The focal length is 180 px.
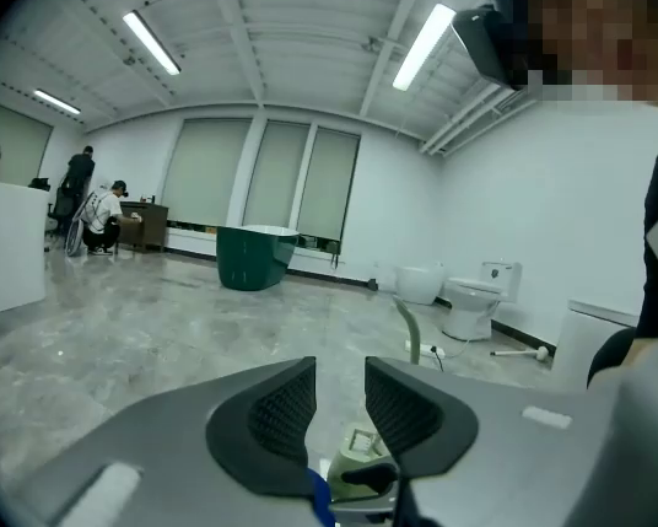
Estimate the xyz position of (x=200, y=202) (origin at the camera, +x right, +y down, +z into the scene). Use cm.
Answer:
(-220.4, -106.4, 279.9)

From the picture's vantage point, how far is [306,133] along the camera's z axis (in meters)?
2.82

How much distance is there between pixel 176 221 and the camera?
9.147 ft

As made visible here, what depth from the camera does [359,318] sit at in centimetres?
133.6

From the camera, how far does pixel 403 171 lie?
9.223 feet

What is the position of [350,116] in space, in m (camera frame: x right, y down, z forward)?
(0.315, -2.378, 2.548)

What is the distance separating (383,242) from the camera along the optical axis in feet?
9.42

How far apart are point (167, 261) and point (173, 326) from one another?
1967mm

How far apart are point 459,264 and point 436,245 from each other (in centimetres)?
68.6

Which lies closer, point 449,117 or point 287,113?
point 449,117

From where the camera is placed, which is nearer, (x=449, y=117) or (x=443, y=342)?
(x=443, y=342)

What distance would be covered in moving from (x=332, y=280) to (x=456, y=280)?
1.91 meters

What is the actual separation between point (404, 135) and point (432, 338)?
3307 mm

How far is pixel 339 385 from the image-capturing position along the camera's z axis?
1.915 feet

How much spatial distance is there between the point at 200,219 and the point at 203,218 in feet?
0.17

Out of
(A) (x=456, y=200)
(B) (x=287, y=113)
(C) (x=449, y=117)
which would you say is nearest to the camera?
(C) (x=449, y=117)

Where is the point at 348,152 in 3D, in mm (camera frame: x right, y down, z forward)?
(302, -1864, 2871)

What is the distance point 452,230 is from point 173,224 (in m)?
4.64

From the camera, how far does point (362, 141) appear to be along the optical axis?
9.068 ft

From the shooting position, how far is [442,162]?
2.79 m

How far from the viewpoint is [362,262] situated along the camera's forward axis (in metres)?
2.88

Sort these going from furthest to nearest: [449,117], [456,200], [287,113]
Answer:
1. [287,113]
2. [456,200]
3. [449,117]

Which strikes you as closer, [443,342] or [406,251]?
[443,342]
